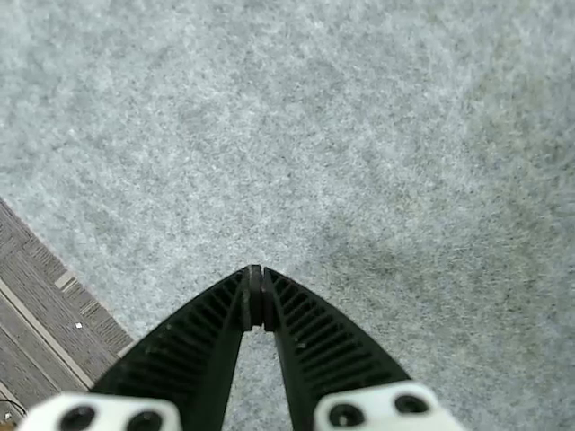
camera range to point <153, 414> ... 7.1 centimetres.
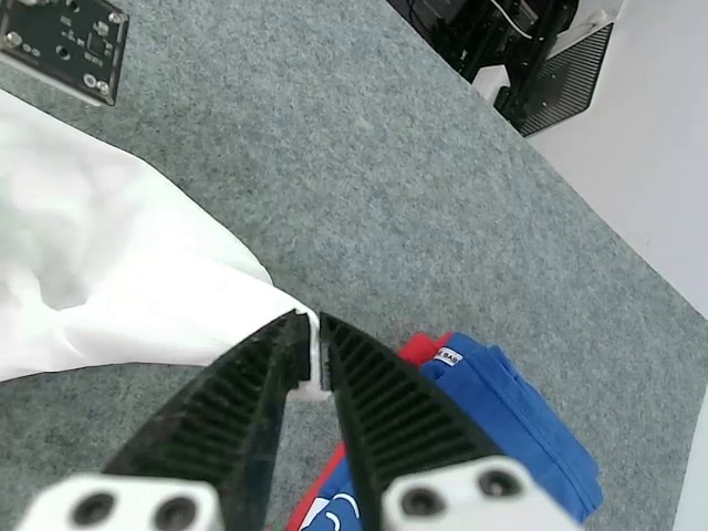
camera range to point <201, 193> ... 33.4 centimetres.
